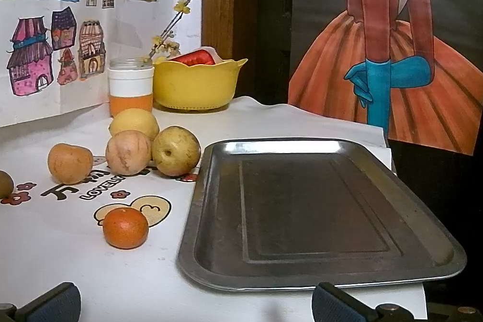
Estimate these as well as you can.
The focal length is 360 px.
**If you faced the camera, which of your ears, left or right, would be farther from the small round orange mandarin at pixel (124, 227)?**
left

**Suppose a toy car drives from the small round orange mandarin at pixel (124, 227) straight to the photo's left side. Does it have to cross the middle of the photo?**
no

